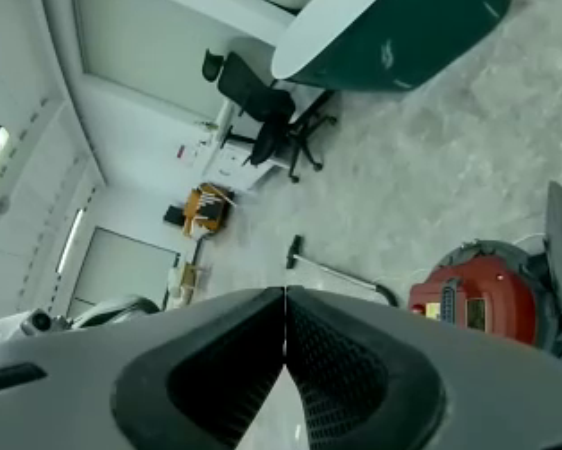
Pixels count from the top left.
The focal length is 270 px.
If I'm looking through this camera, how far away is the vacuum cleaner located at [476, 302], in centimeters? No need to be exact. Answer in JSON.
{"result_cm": 41}

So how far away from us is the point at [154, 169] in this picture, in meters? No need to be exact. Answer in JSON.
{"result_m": 4.45}

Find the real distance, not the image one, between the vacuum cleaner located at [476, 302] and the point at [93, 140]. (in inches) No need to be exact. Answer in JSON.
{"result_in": 198}

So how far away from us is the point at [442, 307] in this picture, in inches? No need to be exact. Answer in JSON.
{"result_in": 17}

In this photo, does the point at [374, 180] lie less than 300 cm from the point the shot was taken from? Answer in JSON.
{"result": true}

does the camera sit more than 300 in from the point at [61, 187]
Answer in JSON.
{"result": false}

